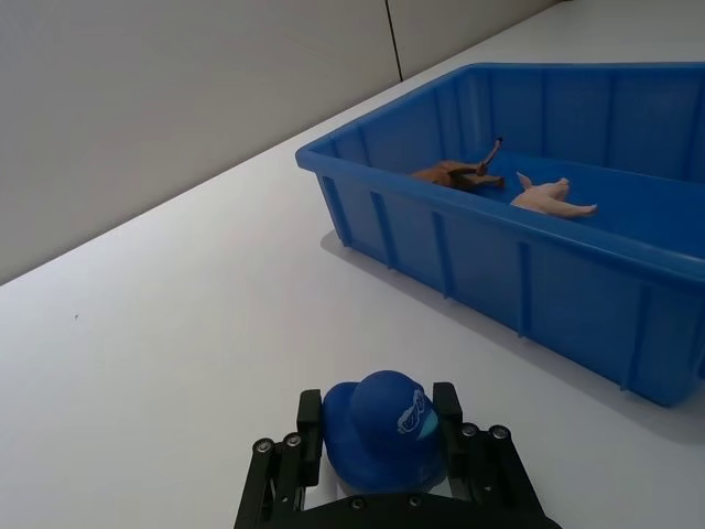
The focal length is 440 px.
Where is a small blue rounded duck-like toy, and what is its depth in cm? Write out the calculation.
Location: (380, 421)
Opposite edges: (325, 442), (438, 425)
Apparent size = √((438 - 325)² + (442 - 425)²) = 114 px
Physical size ≈ 4.1 cm
Distance = focal length × physical size / apparent size = 440 × 4.1 / 114 = 15.8 cm
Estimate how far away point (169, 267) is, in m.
0.350
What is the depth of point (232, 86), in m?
0.486
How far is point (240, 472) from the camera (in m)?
0.190
